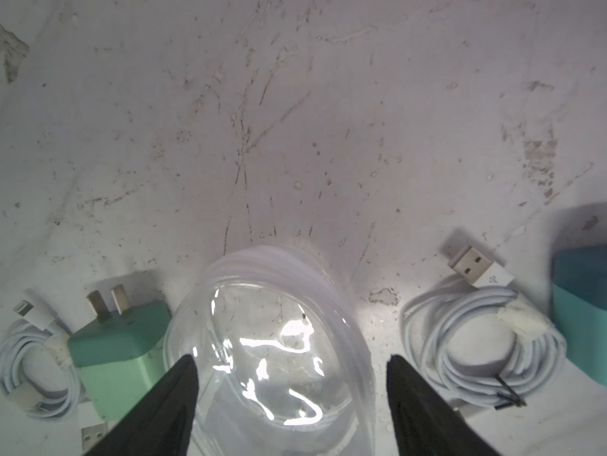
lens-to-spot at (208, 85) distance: 11.5 centimeters
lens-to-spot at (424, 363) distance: 13.2 centimeters
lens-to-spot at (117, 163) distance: 12.6 centimeters
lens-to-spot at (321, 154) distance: 11.7 centimeters
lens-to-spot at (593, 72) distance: 10.3 centimeters
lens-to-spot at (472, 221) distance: 11.8 centimeters
